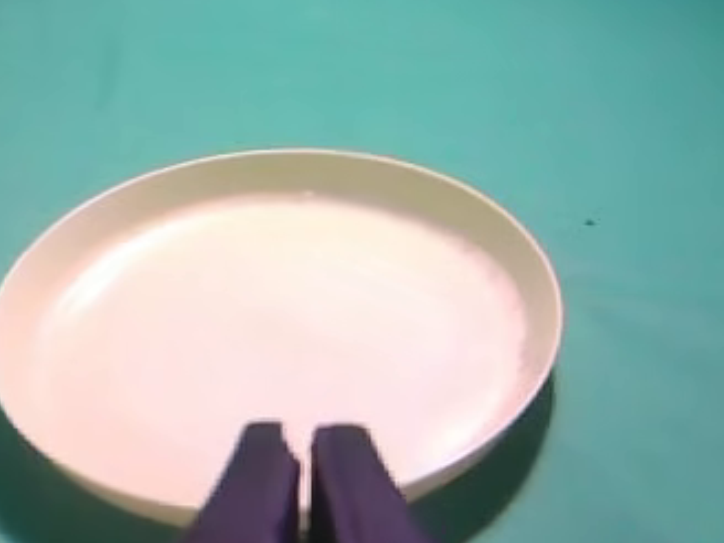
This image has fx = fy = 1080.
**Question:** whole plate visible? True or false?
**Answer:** true

